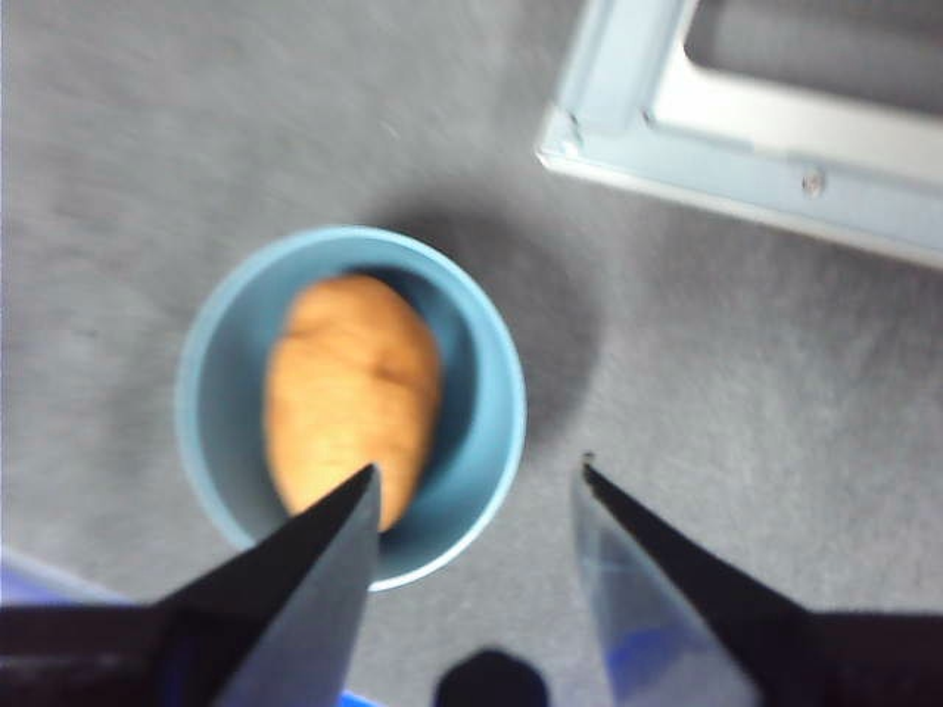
Prompt: In a straight line, how far is the bowl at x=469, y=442 from the fingertips? Measure in mm. Tell me briefly.
Response: Around 122 millimetres to the bowl.

